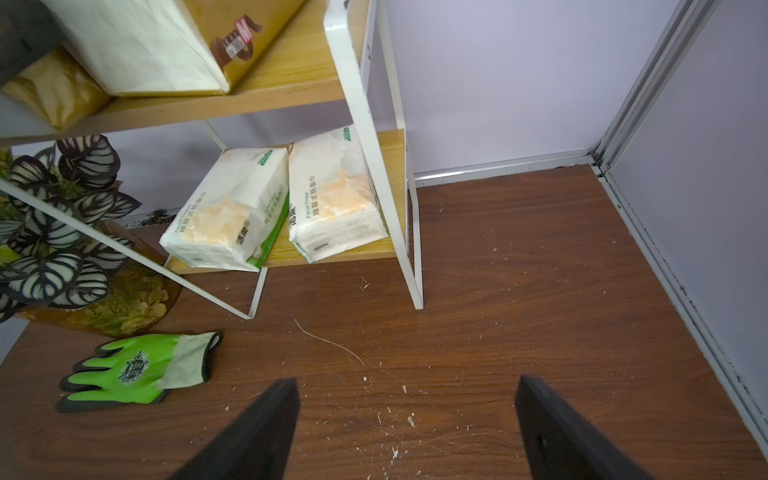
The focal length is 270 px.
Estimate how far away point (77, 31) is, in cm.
12.8
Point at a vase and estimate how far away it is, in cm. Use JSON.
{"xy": [142, 295], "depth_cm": 44.8}
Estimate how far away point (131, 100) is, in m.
0.155
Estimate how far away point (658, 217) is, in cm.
46.1
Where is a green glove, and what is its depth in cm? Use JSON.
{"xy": [142, 365], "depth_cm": 42.7}
